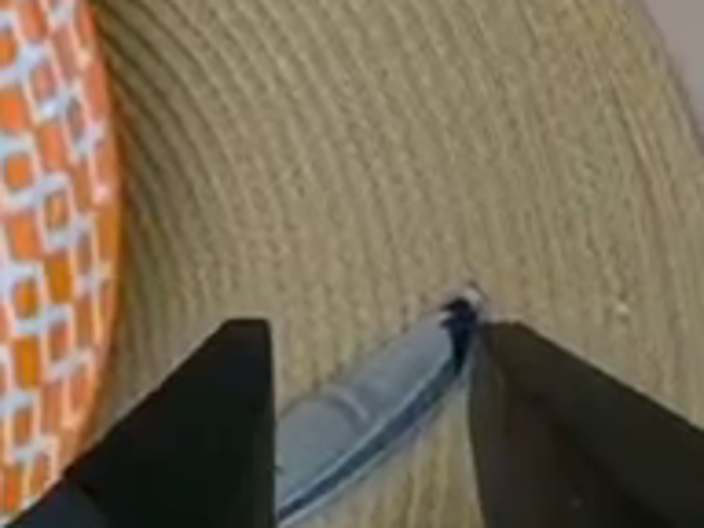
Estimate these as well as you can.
Estimate the camera's range to the surface at <548, 133>. (Unit: millimetres) Format: JSON
=> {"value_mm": 212}
The surface at <617, 42> — depth (millimetres)? Format: JSON
=> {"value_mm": 205}
Estimate the real-world distance between the surface at <82, 493> and the surface at <698, 27>. (Unit: millimetres) Format: JSON
=> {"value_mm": 155}
i need the depth for the surface at <698, 27>
(Unit: millimetres) Format: JSON
=> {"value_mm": 199}
